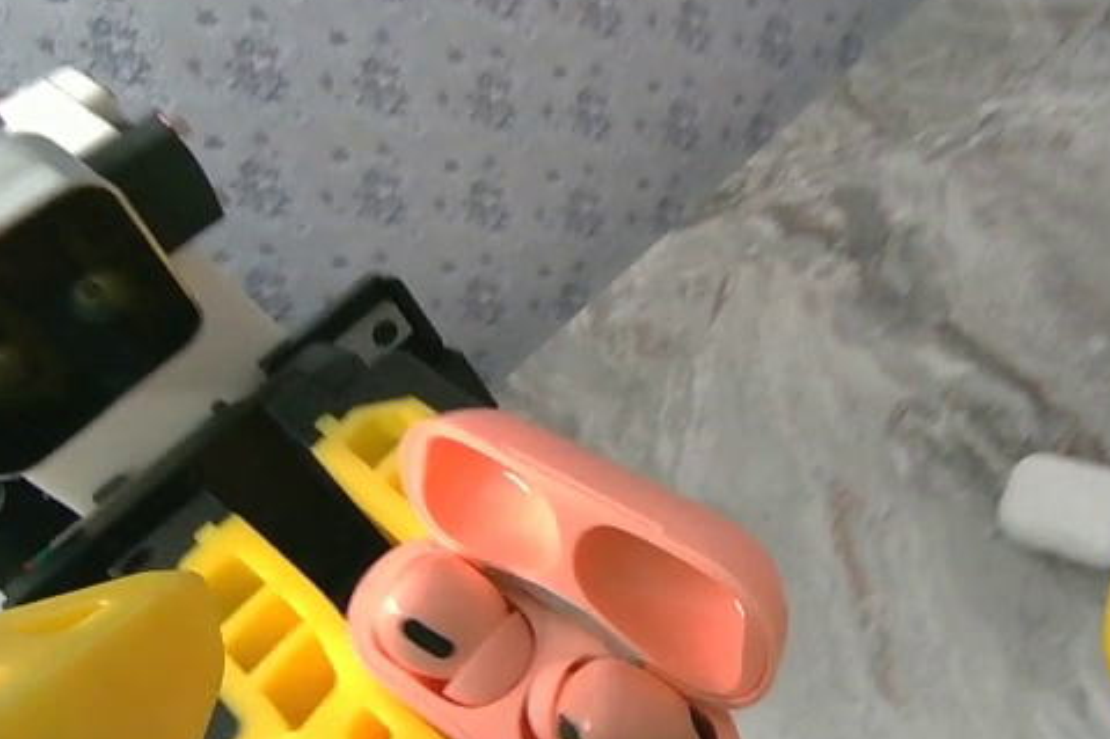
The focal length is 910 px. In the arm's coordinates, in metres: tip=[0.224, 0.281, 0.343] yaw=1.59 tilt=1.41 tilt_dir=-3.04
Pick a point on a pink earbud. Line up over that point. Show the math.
Pink earbud: at (450, 631)
Going straight down, the gripper lands at: (750, 691)
Error right in the picture ≈ -0.038 m
Error up in the picture ≈ 0.015 m
Picture right, in the arm's axes = (cos(yaw), sin(yaw)) = (cos(1.59), sin(1.59)) = (-0.019, 1.000)
Picture up, in the arm's axes = (-sin(yaw), cos(yaw)) = (-1.000, -0.019)
Move = error right · picture right + error up · picture up = -0.038 · (-0.019, 1.000) + 0.015 · (-1.000, -0.019) = (-0.014, -0.038) m
Target = tip + move = (0.224, 0.281) + (-0.014, -0.038) = (0.210, 0.243) m
Distance to move = √((-0.014)² + (-0.038)²) = 0.040 m
Already lined up (within 0.02 m)? 0.040 ≥ 0.02, so no
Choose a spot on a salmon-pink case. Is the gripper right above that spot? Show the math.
Salmon-pink case: at (615, 568)
Going straight down, the gripper lands at: (750, 691)
Error right in the picture ≈ -0.014 m
Error up in the picture ≈ 0.017 m
Picture right, in the arm's axes = (cos(yaw), sin(yaw)) = (cos(1.59), sin(1.59)) = (-0.019, 1.000)
Picture up, in the arm's axes = (-sin(yaw), cos(yaw)) = (-1.000, -0.019)
Move = error right · picture right + error up · picture up = -0.014 · (-0.019, 1.000) + 0.017 · (-1.000, -0.019) = (-0.017, -0.014) m
Target = tip + move = (0.224, 0.281) + (-0.017, -0.014) = (0.207, 0.267) m
Distance to move = √((-0.017)² + (-0.014)²) = 0.022 m
Lined up (within 0.02 m)? 0.022 ≥ 0.02, so no
